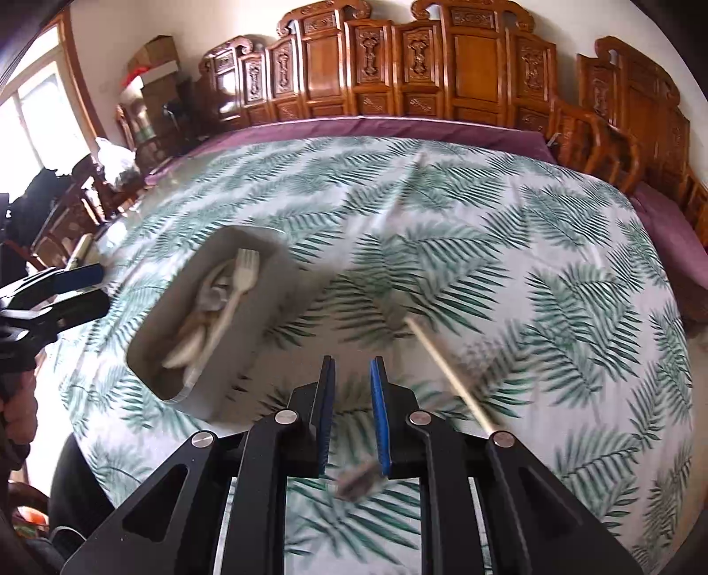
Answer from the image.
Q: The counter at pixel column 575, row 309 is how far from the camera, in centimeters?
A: around 22.3 centimeters
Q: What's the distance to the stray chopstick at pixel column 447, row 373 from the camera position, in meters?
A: around 0.213 meters
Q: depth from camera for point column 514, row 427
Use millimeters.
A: around 174 millimeters
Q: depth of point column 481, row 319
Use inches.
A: around 9.4 inches
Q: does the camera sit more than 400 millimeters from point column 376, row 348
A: no
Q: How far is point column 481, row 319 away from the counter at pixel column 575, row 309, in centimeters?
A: around 12.0 centimeters
